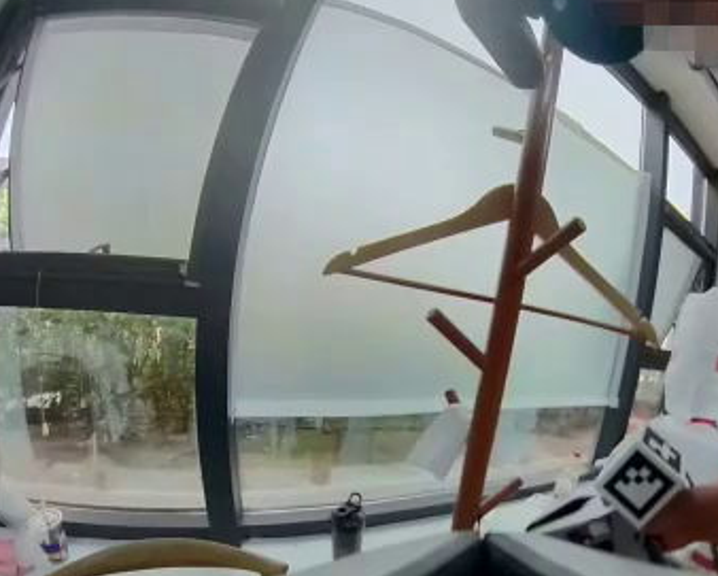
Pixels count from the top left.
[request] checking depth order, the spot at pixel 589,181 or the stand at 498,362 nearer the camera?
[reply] the stand at 498,362
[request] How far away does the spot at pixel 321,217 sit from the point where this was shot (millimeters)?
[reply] around 948 millimeters
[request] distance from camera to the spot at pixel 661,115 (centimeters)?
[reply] around 123.3 centimeters
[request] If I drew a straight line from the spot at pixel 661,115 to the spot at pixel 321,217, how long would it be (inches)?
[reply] around 73.1 inches
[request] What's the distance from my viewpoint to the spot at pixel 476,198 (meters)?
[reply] around 1.064 meters
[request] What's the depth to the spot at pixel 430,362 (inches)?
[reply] around 39.8 inches
